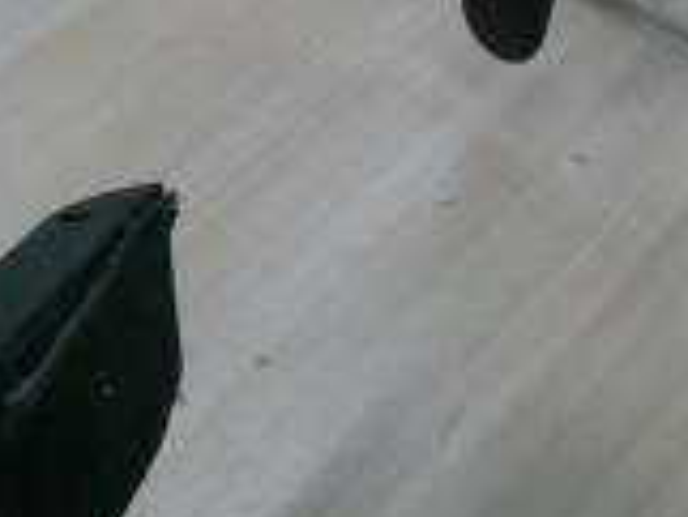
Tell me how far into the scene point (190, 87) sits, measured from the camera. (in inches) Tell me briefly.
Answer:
Point (190, 87) has a depth from the camera of 6.7 in.
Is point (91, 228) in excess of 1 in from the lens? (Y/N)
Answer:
Y
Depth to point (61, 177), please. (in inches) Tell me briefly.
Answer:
Point (61, 177) appears at a camera distance of 6.5 in.
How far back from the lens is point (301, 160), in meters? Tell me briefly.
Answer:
In this image, the depth of point (301, 160) is roughly 0.161 m.
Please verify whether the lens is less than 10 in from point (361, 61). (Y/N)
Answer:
Y
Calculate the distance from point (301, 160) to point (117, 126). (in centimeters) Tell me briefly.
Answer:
distance from point (301, 160) to point (117, 126) is roughly 3.4 cm
